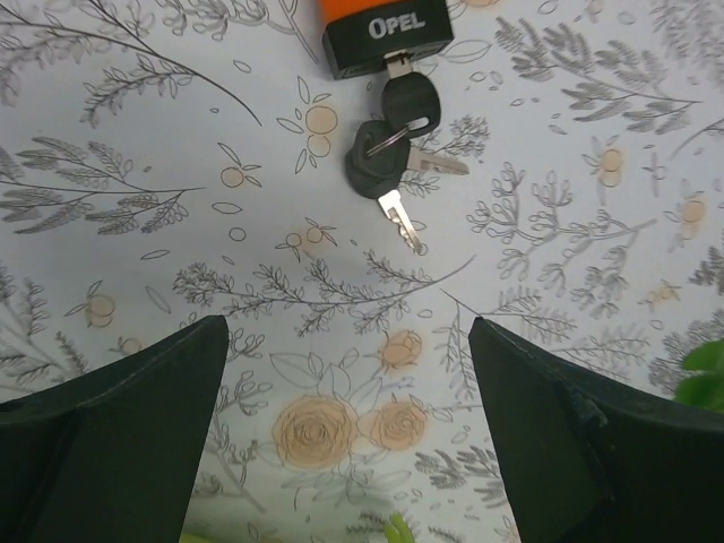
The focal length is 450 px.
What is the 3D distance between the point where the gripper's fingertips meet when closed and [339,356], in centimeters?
5.6

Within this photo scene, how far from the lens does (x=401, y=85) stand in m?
0.166

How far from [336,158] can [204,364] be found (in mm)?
99

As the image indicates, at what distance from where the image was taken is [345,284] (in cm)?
19.5

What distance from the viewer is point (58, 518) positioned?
2.67 inches

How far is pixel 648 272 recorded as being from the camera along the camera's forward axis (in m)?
0.227

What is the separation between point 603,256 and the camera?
219mm

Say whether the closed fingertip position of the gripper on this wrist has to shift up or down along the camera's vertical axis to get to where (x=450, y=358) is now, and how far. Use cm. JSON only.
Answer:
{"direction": "down", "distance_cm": 2.2}

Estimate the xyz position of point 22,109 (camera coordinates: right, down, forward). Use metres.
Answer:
(-0.118, -0.060, 0.157)

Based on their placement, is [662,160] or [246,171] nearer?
[246,171]

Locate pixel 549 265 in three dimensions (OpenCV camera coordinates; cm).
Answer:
(9.5, -0.5, 21.4)

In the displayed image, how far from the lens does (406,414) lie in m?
0.216

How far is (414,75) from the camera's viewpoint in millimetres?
166

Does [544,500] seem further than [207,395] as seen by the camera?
No

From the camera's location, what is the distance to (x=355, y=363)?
20.4cm

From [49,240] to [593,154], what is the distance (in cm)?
23.6

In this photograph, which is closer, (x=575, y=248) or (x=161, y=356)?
(x=161, y=356)

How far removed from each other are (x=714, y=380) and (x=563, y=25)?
0.210m

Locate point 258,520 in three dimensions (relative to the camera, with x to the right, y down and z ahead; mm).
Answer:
(-45, 118, 211)

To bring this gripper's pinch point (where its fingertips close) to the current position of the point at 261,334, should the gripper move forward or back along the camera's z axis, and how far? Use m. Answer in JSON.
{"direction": "forward", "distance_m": 0.043}

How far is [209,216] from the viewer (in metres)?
0.177

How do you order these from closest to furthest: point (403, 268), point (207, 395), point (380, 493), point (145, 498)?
point (145, 498) < point (207, 395) < point (403, 268) < point (380, 493)

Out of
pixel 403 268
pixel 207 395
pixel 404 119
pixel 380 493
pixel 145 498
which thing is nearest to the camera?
pixel 145 498

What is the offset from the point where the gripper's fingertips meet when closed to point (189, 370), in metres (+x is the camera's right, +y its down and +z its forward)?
(-0.042, 0.007, -0.033)

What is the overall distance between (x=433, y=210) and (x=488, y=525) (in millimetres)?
176

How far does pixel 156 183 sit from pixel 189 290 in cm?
4.4

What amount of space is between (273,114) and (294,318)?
0.084 metres
